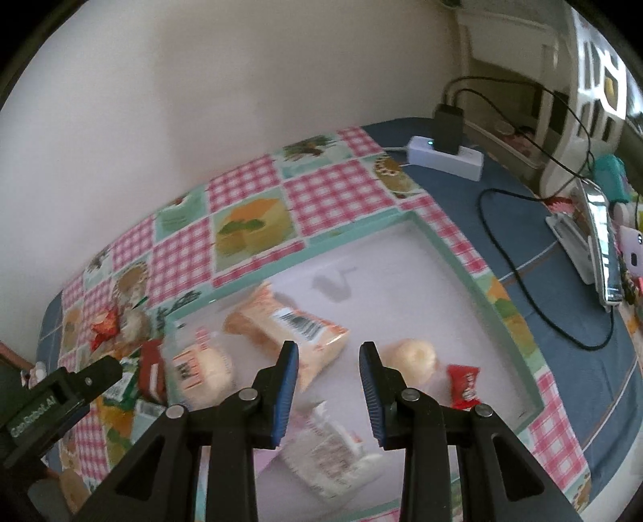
the spot at pixel [310, 262] ↔ the spot at pixel [374, 356] distance (inches): 6.3
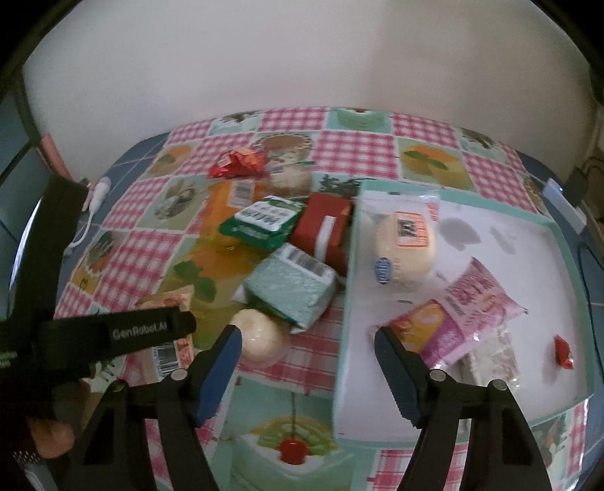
the spot at pixel [135, 264] ↔ the spot at pixel [427, 165] distance (inches): 16.4
